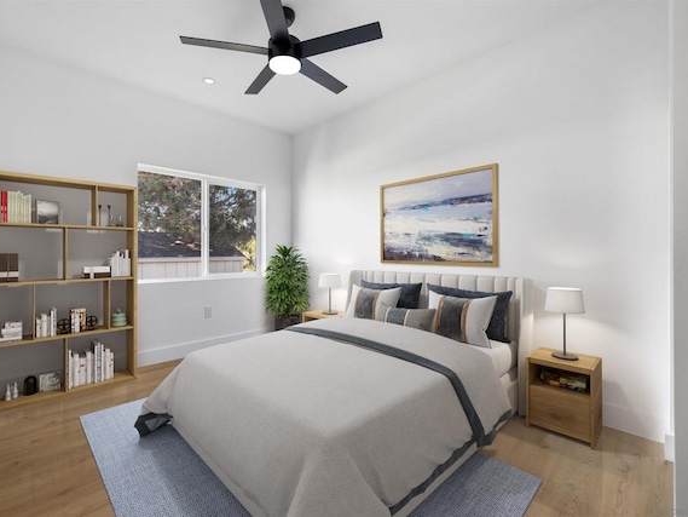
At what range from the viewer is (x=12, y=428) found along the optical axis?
233cm

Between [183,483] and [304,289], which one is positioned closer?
[183,483]

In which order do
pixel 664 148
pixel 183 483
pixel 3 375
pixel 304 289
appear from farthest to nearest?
1. pixel 304 289
2. pixel 3 375
3. pixel 664 148
4. pixel 183 483

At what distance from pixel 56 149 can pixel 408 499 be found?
3.89 meters

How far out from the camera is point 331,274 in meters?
4.10

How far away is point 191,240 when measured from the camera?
4.12 meters

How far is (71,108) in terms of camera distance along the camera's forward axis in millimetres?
3080

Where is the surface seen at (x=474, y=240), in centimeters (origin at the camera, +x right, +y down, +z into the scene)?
(118, -17, 316)

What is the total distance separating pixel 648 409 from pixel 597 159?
1.76 metres

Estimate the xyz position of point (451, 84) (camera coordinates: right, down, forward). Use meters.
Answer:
(1.02, -1.67, 3.30)

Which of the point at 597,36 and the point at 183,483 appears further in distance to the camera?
the point at 597,36

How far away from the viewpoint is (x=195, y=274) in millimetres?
4165

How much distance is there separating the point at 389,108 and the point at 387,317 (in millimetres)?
2326

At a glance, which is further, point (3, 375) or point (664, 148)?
point (3, 375)

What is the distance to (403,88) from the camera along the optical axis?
365cm

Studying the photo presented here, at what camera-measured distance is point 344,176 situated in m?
4.29

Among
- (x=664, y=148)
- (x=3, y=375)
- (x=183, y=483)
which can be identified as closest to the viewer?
(x=183, y=483)

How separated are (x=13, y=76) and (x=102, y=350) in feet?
8.28

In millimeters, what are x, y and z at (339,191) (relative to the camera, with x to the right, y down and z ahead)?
(-72, -857, 4357)

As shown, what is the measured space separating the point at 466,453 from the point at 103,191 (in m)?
3.82

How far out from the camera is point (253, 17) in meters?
2.47

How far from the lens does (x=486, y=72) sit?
3.09 meters

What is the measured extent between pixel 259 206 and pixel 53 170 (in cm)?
233
